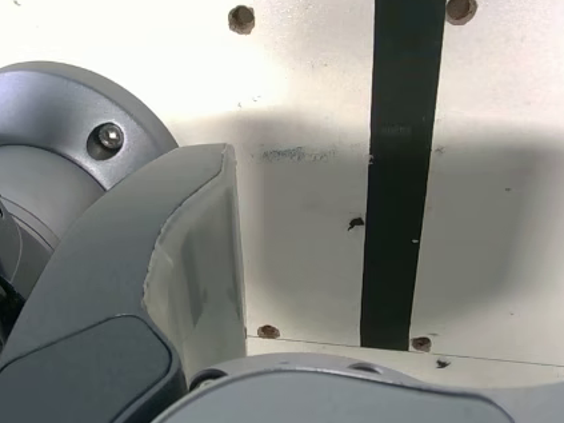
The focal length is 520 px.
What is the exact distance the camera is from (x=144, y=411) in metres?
0.06

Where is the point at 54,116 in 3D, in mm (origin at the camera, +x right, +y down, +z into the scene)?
(-77, -32, 168)

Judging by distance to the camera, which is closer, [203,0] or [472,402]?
[472,402]

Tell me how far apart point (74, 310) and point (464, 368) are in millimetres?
198

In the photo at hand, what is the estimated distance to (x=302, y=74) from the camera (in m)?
0.17

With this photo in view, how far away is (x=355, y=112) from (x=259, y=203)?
1.98 inches

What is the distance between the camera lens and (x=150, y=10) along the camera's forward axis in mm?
163

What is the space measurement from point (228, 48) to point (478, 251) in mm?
116

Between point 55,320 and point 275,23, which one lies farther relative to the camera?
point 275,23

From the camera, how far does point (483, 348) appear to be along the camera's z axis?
22.5cm

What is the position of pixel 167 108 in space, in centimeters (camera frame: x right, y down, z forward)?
(-4.1, -3.7, 18.1)

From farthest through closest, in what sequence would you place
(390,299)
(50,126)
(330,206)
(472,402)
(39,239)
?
(390,299), (330,206), (50,126), (39,239), (472,402)

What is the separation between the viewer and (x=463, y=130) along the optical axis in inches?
6.86

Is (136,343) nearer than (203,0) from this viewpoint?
Yes

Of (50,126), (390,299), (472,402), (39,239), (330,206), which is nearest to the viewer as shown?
(472,402)

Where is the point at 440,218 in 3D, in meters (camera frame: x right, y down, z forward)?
(0.056, 0.002, 0.193)

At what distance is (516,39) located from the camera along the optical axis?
0.517 feet

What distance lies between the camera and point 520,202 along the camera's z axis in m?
0.19

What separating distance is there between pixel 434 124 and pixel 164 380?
0.447 ft

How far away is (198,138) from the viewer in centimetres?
18.6

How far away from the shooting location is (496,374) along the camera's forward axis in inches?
9.12

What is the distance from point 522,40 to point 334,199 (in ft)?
0.25

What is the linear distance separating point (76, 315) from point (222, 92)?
11.7 centimetres
